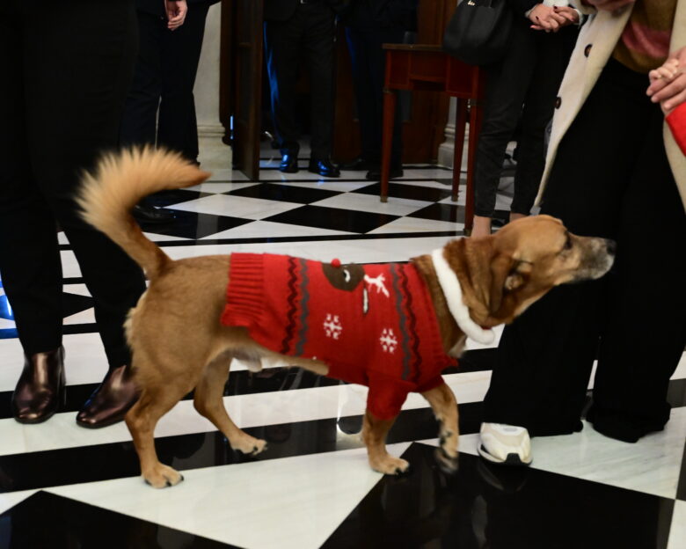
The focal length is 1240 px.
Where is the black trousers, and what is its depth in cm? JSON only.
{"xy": [516, 101], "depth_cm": 365.9}
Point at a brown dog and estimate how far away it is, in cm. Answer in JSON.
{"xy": [211, 347], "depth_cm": 207.8}
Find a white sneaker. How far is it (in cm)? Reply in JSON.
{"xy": [505, 444], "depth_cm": 226.6}
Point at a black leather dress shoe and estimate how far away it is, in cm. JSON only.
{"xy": [40, 387], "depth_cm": 236.6}
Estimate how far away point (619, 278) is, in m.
2.35
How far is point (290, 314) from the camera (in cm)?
204.2
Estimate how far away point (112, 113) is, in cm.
224.9
